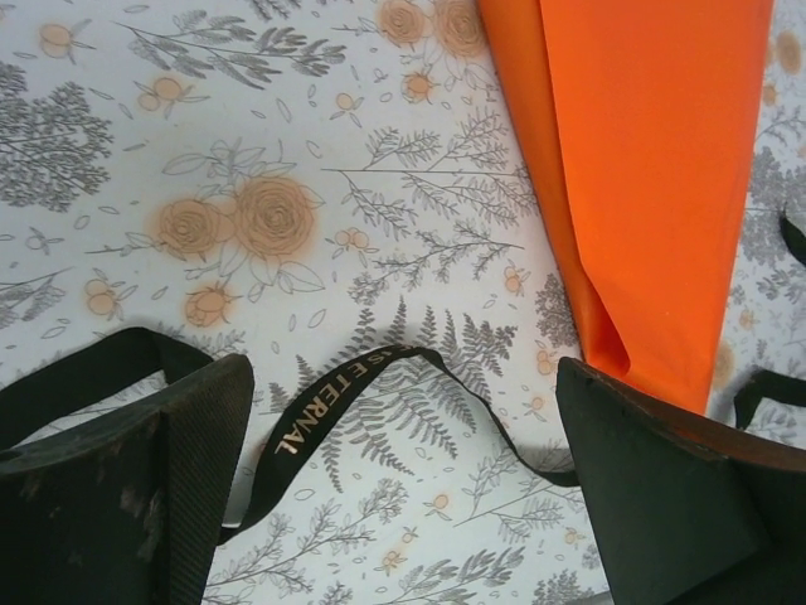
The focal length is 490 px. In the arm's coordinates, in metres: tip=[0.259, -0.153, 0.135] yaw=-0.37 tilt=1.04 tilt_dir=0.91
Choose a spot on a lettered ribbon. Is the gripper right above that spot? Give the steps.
Lettered ribbon: at (310, 411)
Going straight down, the gripper lands at: (303, 359)
Gap right in the picture ≈ 0.003 m
Gap up in the picture ≈ -0.026 m
Picture right, in the arm's axes = (cos(yaw), sin(yaw)) = (cos(-0.37), sin(-0.37)) = (0.932, -0.362)
Picture up, in the arm's axes = (-sin(yaw), cos(yaw)) = (0.362, 0.932)
Move = gap right × picture right + gap up × picture up = 0.003 × (0.932, -0.362) + (-0.026) × (0.362, 0.932) = (-0.007, -0.025) m
Goal = tip + move = (0.259, -0.153) + (-0.007, -0.025) = (0.252, -0.178) m
Length of the move = √((-0.007)² + (-0.025)²) = 0.026 m
Lined up (within 0.02 m)? 0.026 ≥ 0.02, so no
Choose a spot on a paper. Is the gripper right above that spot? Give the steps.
Paper: at (654, 163)
Going straight down, the gripper lands at: (303, 359)
Gap right in the picture ≈ 0.218 m
Gap up in the picture ≈ 0.127 m
Picture right, in the arm's axes = (cos(yaw), sin(yaw)) = (cos(-0.37), sin(-0.37)) = (0.932, -0.362)
Picture up, in the arm's axes = (-sin(yaw), cos(yaw)) = (0.362, 0.932)
Move = gap right × picture right + gap up × picture up = 0.218 × (0.932, -0.362) + 0.127 × (0.362, 0.932) = (0.249, 0.039) m
Goal = tip + move = (0.259, -0.153) + (0.249, 0.039) = (0.508, -0.114) m
Length of the move = √(0.249² + 0.039²) = 0.252 m
Lined up (within 0.02 m)? 0.252 ≥ 0.02, so no
